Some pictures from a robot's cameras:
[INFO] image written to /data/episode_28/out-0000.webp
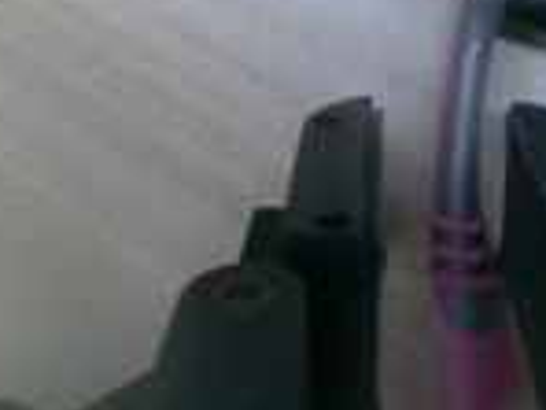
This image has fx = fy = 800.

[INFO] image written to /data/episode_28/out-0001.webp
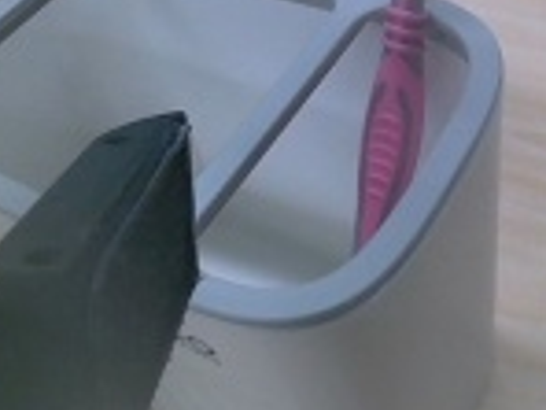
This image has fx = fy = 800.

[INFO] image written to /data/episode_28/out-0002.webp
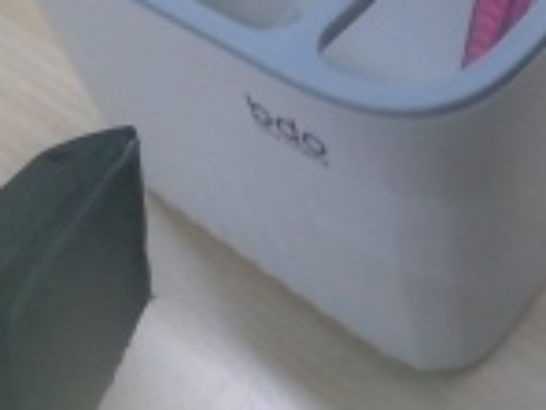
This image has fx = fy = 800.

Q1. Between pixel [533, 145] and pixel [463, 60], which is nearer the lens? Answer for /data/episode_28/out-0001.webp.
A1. Pixel [463, 60].

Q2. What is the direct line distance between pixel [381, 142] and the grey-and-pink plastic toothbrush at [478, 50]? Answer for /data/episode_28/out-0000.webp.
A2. Around 3 centimetres.

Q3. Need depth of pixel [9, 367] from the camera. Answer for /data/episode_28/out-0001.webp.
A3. The depth is 7 centimetres.

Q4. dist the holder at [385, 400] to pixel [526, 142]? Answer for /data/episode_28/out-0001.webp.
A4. Around 15 centimetres.

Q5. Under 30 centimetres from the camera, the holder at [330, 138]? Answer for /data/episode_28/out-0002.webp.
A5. Yep

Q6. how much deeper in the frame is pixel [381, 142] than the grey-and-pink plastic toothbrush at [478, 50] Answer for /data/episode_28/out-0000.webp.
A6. The gap is 3 centimetres.

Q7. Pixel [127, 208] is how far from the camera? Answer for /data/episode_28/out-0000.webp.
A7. Close to 12 centimetres.

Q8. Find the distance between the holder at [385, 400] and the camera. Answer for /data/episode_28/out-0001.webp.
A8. The depth is 15 centimetres.

